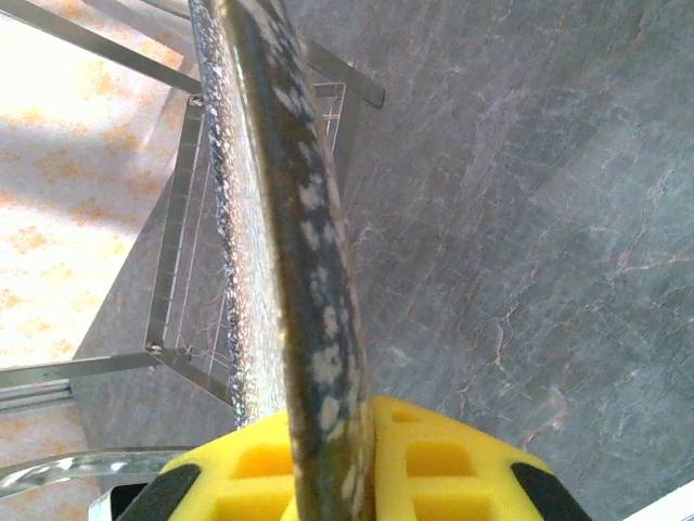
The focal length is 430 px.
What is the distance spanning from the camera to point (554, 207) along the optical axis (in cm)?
35.5

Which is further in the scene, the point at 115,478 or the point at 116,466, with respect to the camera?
the point at 115,478

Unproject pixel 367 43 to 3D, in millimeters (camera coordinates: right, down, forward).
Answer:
(18, -244, 484)

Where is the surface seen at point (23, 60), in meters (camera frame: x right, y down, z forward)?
(-0.387, -0.232, 0.496)

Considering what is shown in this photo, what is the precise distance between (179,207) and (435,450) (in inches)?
23.68

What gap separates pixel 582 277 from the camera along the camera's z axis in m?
0.34

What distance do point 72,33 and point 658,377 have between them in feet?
2.07

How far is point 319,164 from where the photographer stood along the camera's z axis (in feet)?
0.21

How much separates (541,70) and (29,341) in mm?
956

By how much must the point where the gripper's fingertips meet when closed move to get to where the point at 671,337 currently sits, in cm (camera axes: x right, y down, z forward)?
(23.1, 2.3, 21.0)

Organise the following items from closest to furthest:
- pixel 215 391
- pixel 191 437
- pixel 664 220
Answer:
pixel 664 220 < pixel 215 391 < pixel 191 437

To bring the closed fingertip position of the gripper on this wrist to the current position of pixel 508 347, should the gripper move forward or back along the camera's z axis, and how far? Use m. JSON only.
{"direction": "forward", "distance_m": 0.276}

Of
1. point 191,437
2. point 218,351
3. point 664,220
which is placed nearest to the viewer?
point 664,220

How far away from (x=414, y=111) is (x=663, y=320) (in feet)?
0.95

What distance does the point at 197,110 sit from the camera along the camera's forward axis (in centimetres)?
58.9

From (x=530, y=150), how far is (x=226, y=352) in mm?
429

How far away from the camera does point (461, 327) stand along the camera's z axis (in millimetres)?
397

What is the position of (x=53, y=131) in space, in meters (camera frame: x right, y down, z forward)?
(-0.404, -0.169, 0.569)

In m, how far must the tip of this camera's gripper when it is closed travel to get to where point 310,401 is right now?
0.04

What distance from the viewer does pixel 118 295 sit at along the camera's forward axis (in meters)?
0.80

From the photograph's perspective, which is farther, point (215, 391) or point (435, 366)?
point (215, 391)

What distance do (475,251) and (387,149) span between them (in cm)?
14.9

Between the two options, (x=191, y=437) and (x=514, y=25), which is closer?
(x=514, y=25)

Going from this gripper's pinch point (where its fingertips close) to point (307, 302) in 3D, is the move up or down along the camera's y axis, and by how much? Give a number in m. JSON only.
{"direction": "up", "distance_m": 0.029}

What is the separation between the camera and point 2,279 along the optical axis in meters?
0.68

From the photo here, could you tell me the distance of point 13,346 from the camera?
2.601 feet

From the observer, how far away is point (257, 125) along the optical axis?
5.6 centimetres
